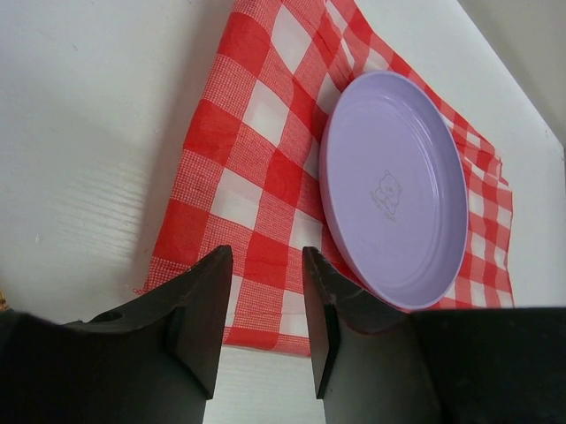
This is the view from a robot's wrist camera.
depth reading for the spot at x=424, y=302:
0.283 m
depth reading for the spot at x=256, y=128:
0.200 m
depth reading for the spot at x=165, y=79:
0.202 m
